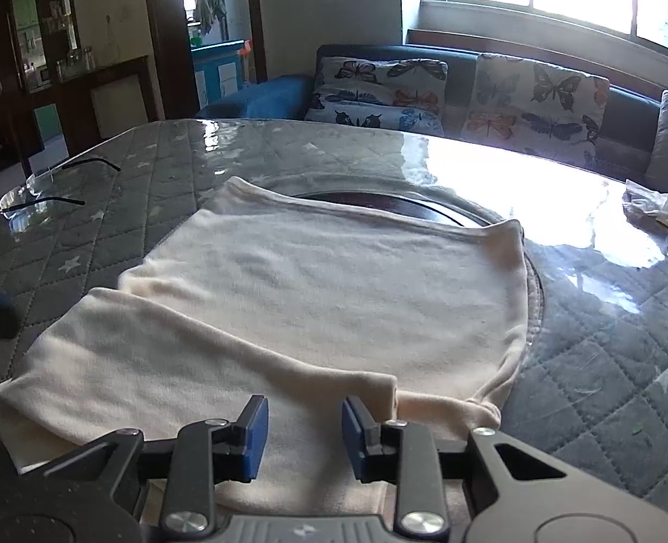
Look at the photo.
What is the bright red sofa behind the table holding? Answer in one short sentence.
The sofa is blue rather than red, and it holds cushions with a butterfly pattern.

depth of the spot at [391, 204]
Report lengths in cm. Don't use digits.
thirty-eight centimetres

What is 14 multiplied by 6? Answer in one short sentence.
14 multiplied by 6 is 84.

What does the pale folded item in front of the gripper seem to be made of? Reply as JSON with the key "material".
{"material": "fabric"}

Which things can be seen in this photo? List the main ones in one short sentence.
A cream cloth, a table with a quilted cover, a pair of glasses, a blue sofa with patterned cushions, a window and a black gripper are in view.

